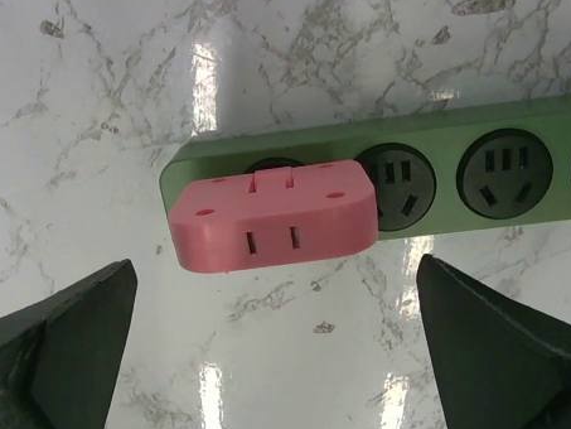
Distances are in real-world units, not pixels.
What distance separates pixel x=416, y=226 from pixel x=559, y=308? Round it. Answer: The segment joining pixel x=416, y=226 and pixel x=559, y=308 has a length of 10 centimeters.
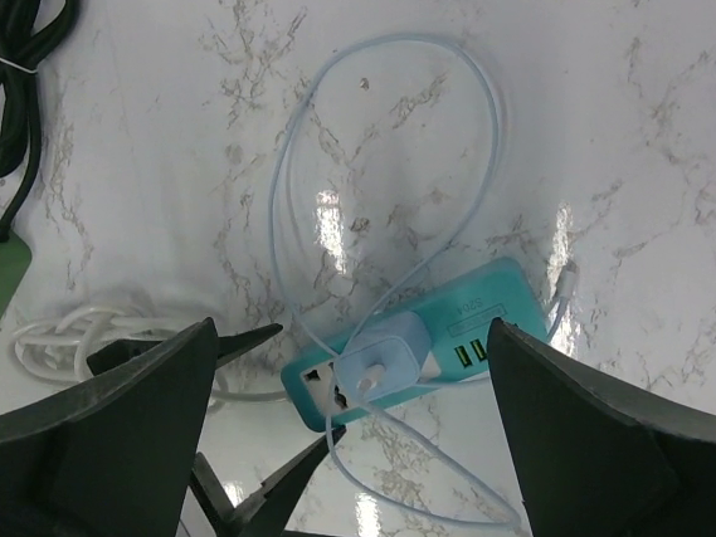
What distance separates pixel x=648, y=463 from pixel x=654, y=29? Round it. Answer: The segment joining pixel x=648, y=463 and pixel x=654, y=29 has a length of 25 centimeters.
